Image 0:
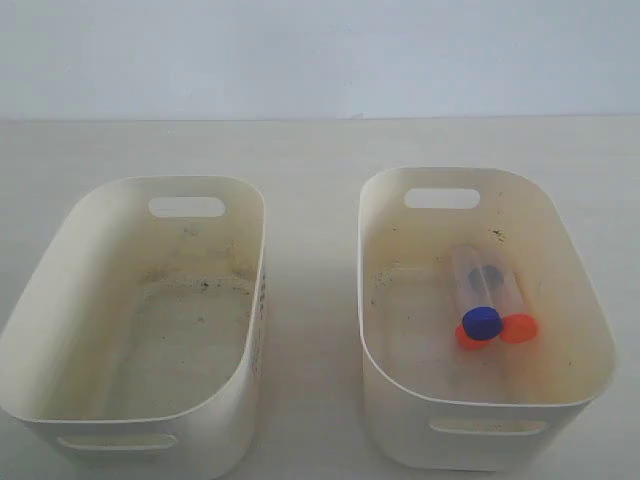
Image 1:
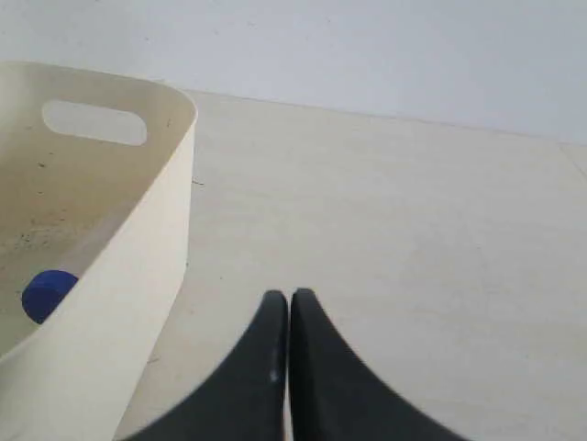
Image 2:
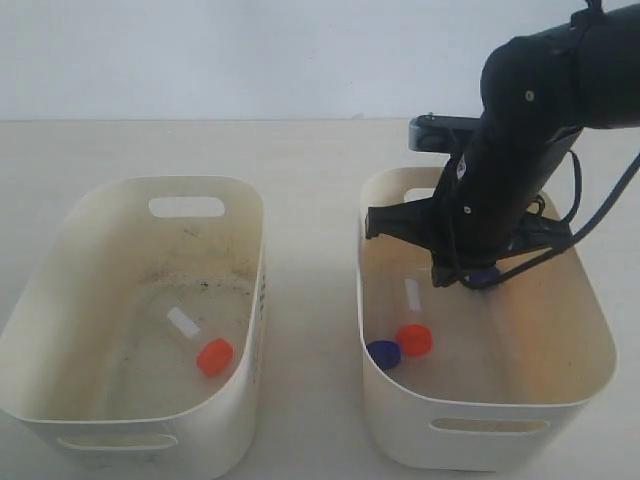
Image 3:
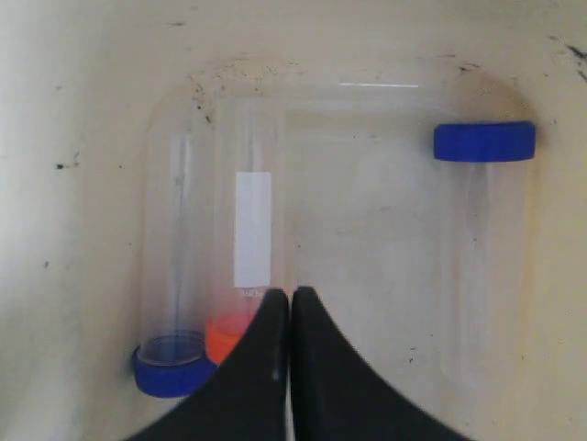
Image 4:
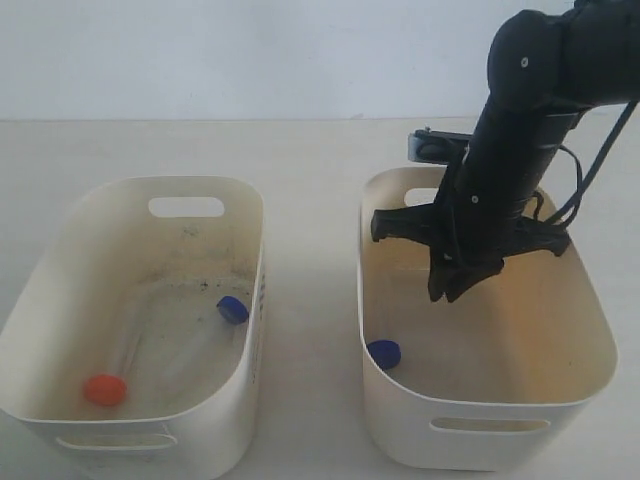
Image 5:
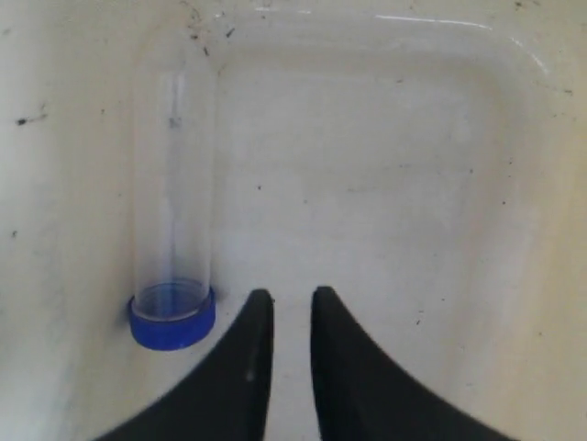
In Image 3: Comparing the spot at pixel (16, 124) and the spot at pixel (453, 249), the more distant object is the spot at pixel (453, 249).
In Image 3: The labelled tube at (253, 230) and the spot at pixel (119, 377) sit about eight centimetres from each other.
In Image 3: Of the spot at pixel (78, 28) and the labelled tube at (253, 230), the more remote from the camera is the labelled tube at (253, 230).
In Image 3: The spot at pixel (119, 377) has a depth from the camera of nineteen centimetres.
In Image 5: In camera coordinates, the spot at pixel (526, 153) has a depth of sixteen centimetres.
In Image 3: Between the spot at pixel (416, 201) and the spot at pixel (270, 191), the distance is six centimetres.
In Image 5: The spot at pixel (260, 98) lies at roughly seventeen centimetres from the camera.
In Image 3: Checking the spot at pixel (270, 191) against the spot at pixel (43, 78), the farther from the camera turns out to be the spot at pixel (270, 191).
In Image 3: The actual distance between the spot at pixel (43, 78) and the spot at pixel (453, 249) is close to sixteen centimetres.
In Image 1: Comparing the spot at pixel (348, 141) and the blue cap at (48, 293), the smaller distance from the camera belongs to the blue cap at (48, 293).
